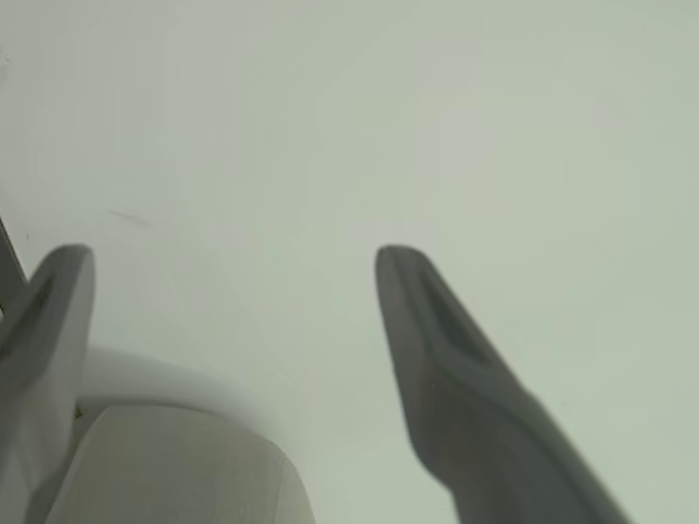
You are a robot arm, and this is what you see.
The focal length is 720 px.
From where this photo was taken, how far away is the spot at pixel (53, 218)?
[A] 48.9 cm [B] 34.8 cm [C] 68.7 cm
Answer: C
